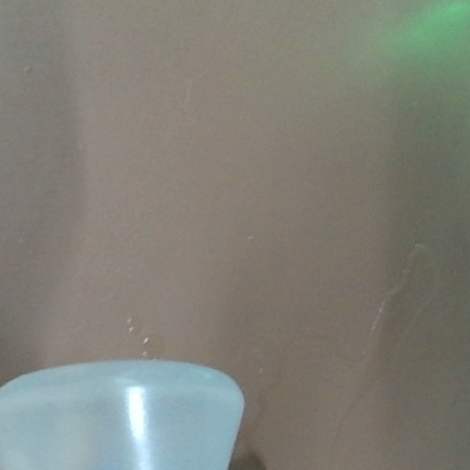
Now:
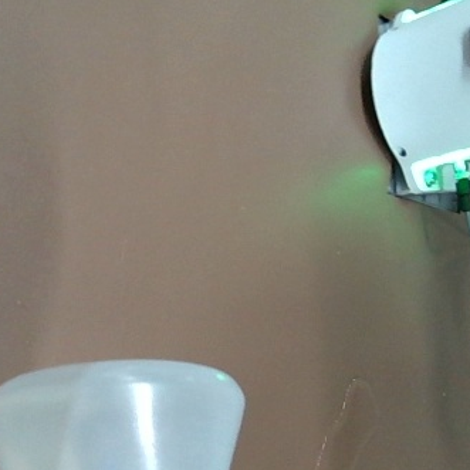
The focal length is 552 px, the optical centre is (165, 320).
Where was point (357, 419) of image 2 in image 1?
[415, 286]
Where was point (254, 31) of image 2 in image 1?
out of view
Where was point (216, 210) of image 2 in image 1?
[288, 49]
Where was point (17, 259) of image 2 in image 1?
[77, 98]
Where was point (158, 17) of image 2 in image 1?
out of view
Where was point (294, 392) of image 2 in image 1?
[355, 255]
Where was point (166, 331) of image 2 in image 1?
[230, 184]
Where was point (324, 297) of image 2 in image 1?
[395, 154]
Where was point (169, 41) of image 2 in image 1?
out of view
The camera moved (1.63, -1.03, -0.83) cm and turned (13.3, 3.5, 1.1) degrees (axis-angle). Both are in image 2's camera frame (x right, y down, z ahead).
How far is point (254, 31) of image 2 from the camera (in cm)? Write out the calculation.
Match in image 1: out of view, so can't triangulate
Depth by eye ~ 42.3 cm
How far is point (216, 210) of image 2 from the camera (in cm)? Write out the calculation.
Match in image 1: (288, 49)
Lens distortion: small
Corrected for the turn = (288, 49) rotated by (-13.3, -3.5, -1.1) degrees = (241, 194)
Shift in x = 241 - 216 = 25 px
Pixels from centre = 241 - 165 = 76 px
Depth = (focal length * move right - pixels from centre * move ahead) / shift = (552 * 1.63 - 76 * (-0.83)) / 25 = (899.76 - (-63.08)) / 25 = 962.84 / 25 = 38.5 cm
